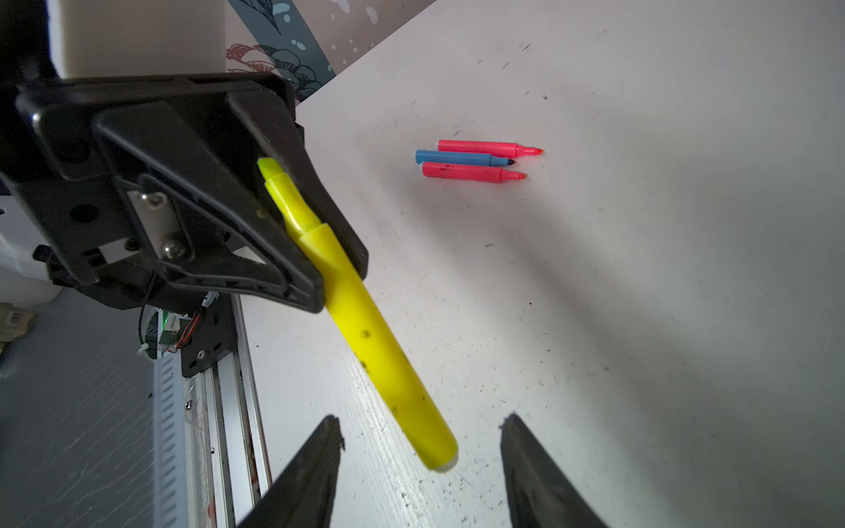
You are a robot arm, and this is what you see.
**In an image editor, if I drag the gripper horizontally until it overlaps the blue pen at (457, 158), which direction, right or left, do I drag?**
right

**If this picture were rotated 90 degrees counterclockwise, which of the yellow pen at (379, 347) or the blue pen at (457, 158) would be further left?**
the blue pen

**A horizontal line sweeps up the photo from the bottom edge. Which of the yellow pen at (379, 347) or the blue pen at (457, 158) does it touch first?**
the yellow pen

